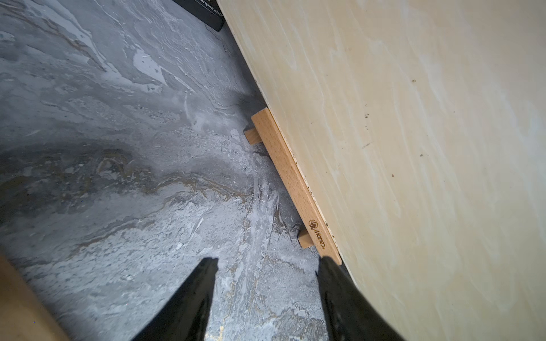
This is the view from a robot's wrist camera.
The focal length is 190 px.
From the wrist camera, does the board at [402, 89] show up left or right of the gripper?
right

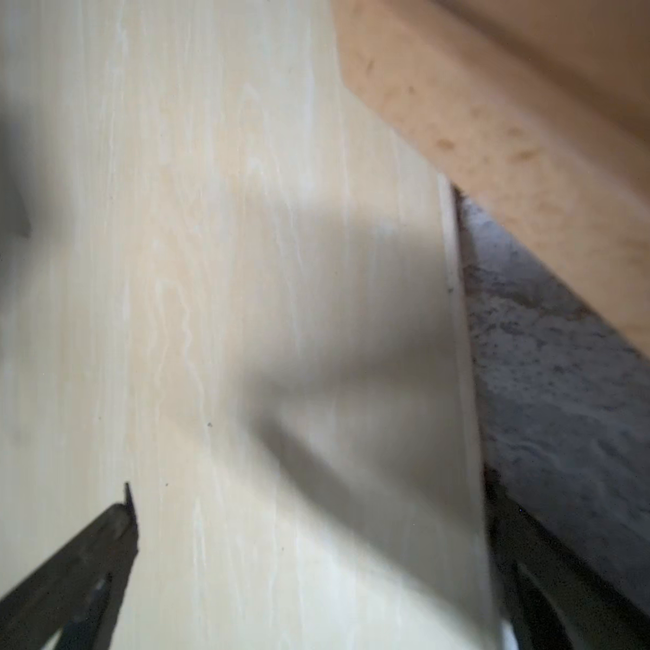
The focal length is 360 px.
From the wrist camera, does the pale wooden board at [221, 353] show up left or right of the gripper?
left

